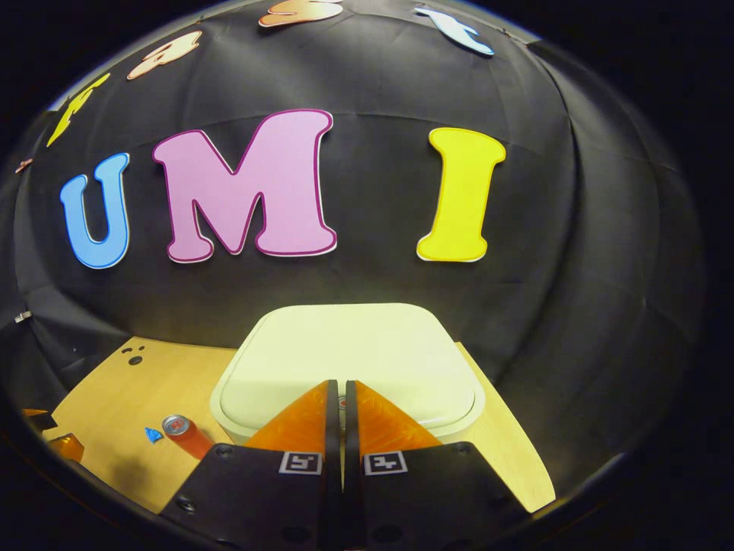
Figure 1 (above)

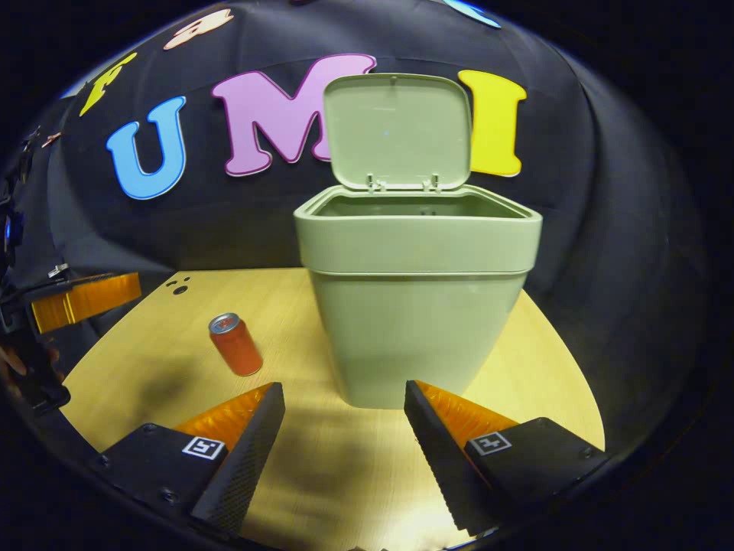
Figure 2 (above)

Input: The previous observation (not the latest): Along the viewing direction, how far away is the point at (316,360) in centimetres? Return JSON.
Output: {"answer_cm": 20}
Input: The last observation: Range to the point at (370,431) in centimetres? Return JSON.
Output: {"answer_cm": 16}
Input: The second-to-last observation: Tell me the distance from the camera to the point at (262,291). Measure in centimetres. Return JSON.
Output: {"answer_cm": 48}
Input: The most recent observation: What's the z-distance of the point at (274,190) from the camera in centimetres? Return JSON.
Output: {"answer_cm": 31}
